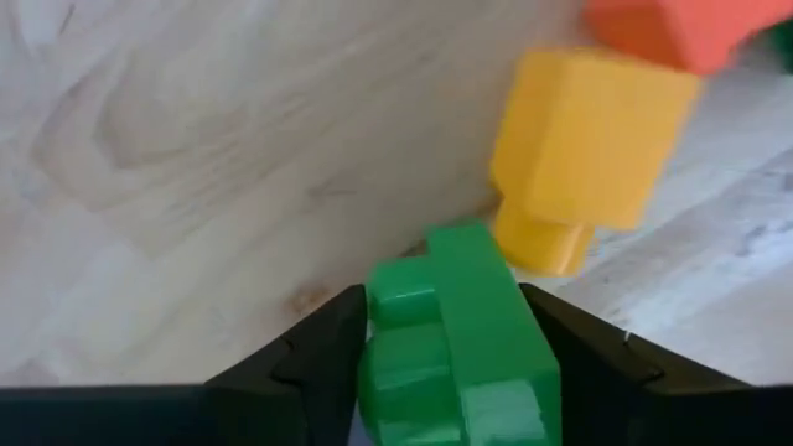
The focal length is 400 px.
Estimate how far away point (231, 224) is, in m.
0.142
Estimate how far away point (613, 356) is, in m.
0.065
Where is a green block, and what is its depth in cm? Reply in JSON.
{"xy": [459, 341], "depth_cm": 7.8}
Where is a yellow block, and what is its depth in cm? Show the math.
Pixel: (582, 156)
Edge pixels: (551, 275), (615, 55)
Span in pixels = √((615 - 551)² + (275 - 55)²) = 229 px
True span ≈ 6.2 cm
Distance = focal length · true span / span in pixels = 400 · 6.2 / 229 = 10.8 cm
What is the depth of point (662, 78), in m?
0.099
